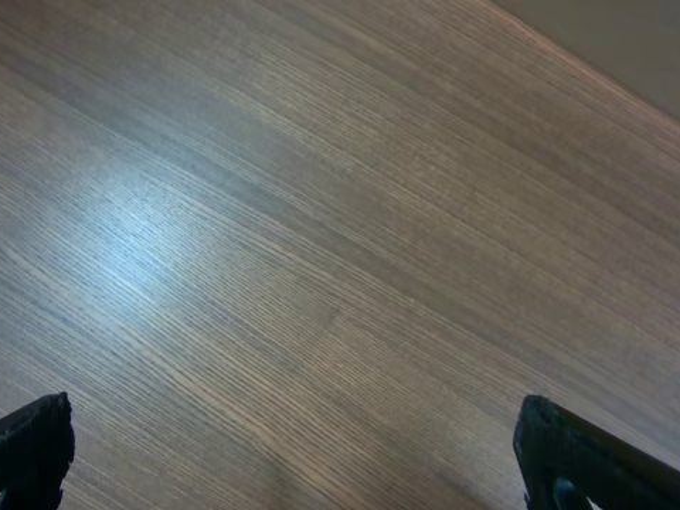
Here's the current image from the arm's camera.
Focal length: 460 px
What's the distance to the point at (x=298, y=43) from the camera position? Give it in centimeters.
Approximately 35.4cm.
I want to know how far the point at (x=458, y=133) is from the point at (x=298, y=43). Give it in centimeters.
approx 14.1cm
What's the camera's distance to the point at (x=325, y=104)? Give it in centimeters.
Looks like 34.5cm.
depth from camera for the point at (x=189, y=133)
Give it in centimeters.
That's 32.0cm.
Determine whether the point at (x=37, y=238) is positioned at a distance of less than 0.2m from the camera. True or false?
False
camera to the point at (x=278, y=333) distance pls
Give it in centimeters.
Approximately 29.9cm.
